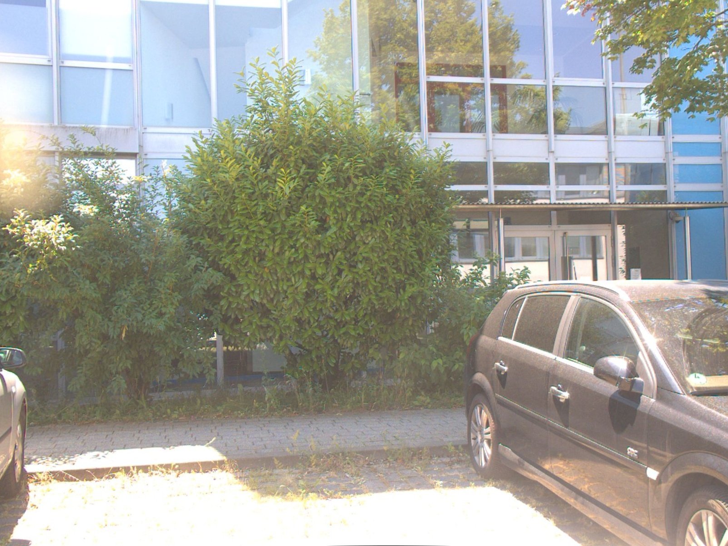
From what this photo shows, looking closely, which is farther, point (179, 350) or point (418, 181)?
point (418, 181)

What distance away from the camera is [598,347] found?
4.34m

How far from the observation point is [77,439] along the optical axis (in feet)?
22.6

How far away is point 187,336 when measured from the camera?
809 cm

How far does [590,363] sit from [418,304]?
4481mm

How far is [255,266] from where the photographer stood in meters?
8.04

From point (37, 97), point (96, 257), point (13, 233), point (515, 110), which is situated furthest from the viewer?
point (515, 110)

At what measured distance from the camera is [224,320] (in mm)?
8295

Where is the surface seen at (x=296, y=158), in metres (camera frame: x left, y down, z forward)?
(0.75, -1.22, 8.17)

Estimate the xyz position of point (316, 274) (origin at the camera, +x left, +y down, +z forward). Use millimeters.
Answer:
(540, 17, 8377)

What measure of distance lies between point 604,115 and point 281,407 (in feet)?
37.4

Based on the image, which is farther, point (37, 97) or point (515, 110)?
point (515, 110)

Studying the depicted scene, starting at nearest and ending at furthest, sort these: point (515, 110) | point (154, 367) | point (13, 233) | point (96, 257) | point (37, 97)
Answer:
point (13, 233)
point (96, 257)
point (154, 367)
point (37, 97)
point (515, 110)

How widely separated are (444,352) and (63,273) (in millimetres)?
4561

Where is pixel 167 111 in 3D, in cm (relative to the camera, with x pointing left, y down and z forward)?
(351, -275, 1320)

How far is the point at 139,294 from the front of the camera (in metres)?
7.72

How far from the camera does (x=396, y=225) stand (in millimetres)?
8602

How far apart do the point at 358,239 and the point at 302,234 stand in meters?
0.66

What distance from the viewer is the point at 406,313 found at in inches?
340

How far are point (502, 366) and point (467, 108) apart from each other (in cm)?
1341

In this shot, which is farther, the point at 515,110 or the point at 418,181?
the point at 515,110

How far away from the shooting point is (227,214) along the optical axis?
8.13 m

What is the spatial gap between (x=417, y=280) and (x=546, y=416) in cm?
412
